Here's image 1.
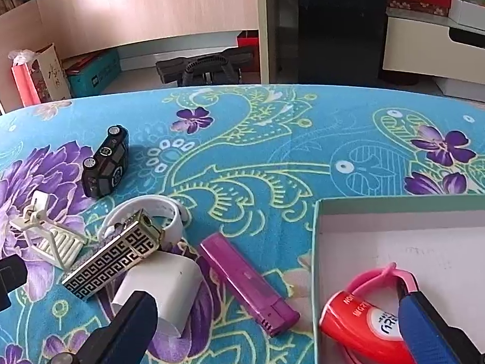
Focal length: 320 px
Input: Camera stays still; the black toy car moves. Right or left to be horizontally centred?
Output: right
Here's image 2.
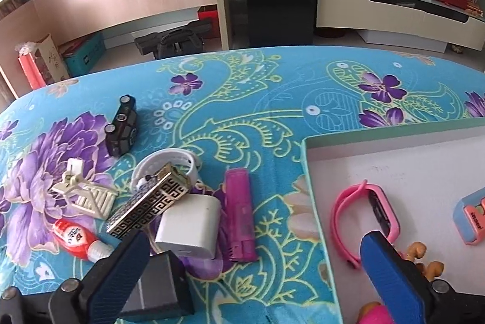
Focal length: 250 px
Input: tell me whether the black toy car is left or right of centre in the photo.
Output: left
